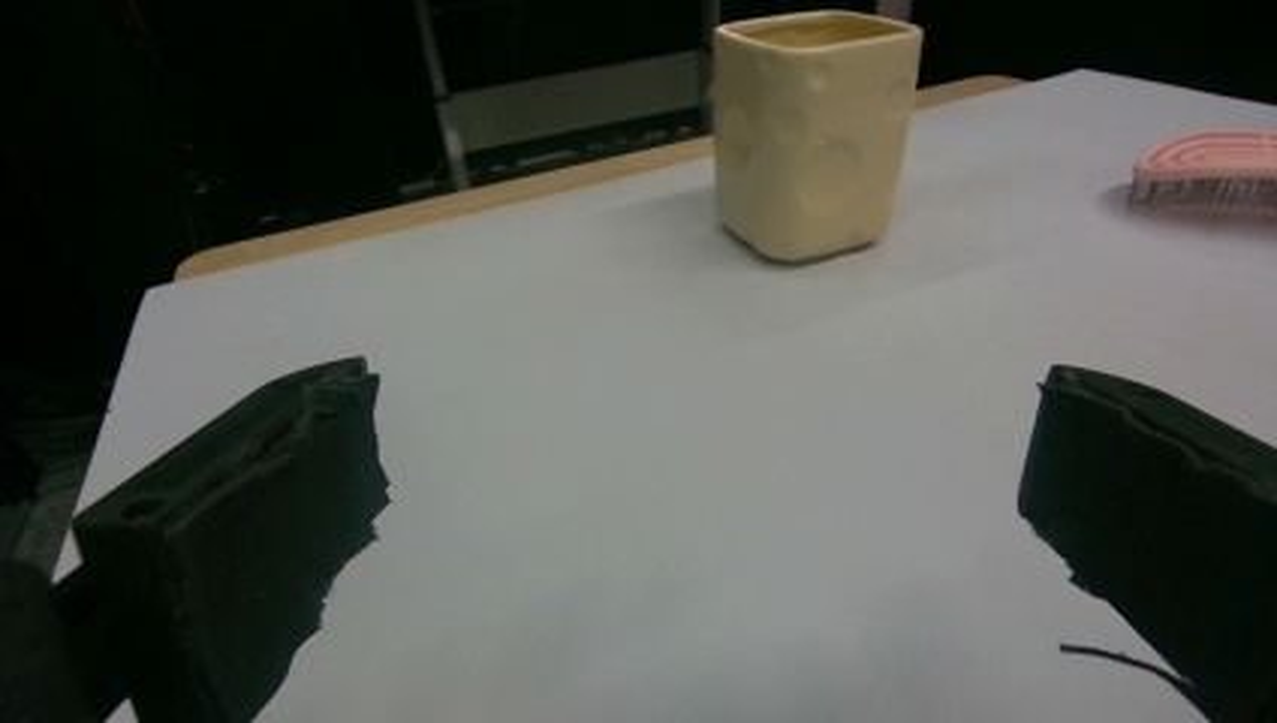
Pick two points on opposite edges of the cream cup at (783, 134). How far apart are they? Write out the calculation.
True size ~ 9.8 cm
Edge pixels: (714, 130), (904, 143)
Size in pixels = sqrt((904 - 714)**2 + (143 - 130)**2) = 190 px
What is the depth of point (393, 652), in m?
0.191
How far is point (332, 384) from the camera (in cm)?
8.2
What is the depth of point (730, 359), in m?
0.294
